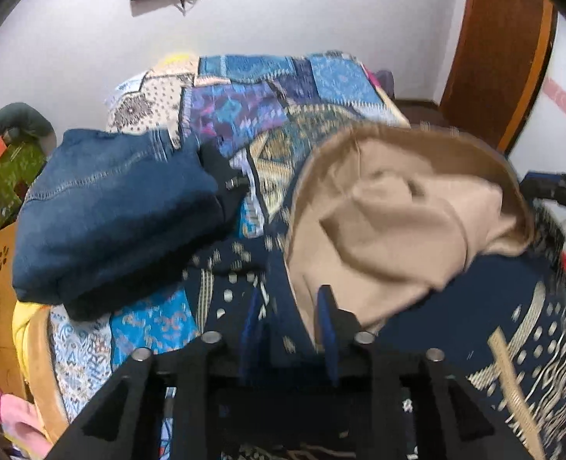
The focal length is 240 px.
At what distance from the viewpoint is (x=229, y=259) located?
0.693 feet

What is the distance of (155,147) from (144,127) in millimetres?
172

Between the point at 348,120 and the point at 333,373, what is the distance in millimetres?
321

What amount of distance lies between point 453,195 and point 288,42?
4.600ft

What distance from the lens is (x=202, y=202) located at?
0.19 m

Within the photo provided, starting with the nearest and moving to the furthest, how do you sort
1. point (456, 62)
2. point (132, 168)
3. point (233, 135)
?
1. point (132, 168)
2. point (233, 135)
3. point (456, 62)

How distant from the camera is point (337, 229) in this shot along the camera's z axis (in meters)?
0.16

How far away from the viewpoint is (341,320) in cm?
8.9

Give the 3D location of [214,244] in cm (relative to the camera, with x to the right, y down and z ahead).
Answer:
(-6.6, 1.4, 22.4)

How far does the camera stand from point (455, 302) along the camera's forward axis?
14.4 cm

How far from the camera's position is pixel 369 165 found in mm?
206

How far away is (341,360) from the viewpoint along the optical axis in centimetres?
6.8

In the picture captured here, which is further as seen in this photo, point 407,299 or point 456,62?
point 456,62

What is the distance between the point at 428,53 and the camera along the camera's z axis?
1271mm

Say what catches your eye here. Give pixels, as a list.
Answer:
- navy patterned garment (493, 317)
- brown wooden door (496, 61)
- patchwork bedspread (256, 100)
- white wall (288, 23)

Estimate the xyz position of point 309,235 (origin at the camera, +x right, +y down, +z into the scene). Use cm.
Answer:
(1.8, 0.4, 16.5)

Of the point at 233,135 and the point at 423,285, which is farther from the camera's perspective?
the point at 233,135

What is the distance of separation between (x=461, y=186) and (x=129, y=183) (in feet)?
0.96
